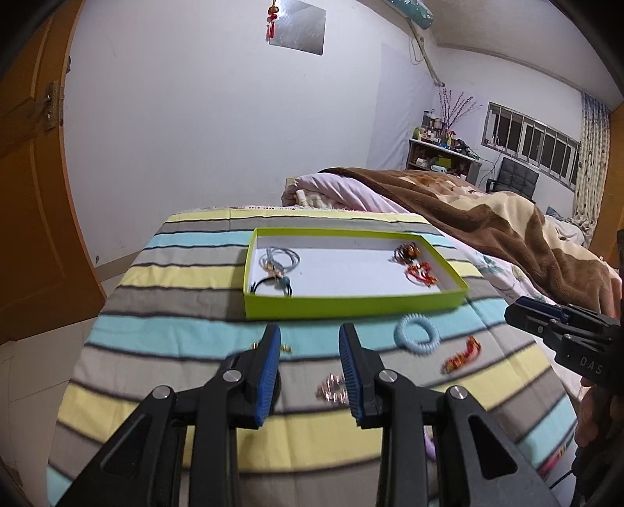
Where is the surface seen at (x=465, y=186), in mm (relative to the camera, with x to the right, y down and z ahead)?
(1096, -571, 1341)

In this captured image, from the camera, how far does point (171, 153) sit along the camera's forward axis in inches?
37.95

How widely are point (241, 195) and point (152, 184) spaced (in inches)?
21.26

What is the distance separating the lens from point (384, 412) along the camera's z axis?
6.5 cm

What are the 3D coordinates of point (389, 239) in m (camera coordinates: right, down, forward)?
(0.134, -0.047, 0.381)

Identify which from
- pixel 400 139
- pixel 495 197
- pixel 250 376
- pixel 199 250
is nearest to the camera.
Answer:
pixel 250 376

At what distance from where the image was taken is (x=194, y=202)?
1190 mm

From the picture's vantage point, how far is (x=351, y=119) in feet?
5.004

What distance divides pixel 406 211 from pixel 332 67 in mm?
1308

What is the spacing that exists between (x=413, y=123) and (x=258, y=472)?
2711 millimetres

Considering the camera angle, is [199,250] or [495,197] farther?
[495,197]

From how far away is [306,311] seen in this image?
24.2 cm

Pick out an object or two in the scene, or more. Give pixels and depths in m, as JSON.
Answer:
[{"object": "striped blanket", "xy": [176, 312], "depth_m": 0.234}, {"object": "shallow lime-green cardboard tray", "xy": [352, 305], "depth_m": 0.244}]

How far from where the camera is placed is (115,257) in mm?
1018

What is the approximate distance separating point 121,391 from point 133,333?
0.071 m

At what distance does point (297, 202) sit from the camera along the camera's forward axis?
2.595 feet

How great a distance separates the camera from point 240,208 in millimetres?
475

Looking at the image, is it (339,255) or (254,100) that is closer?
(339,255)
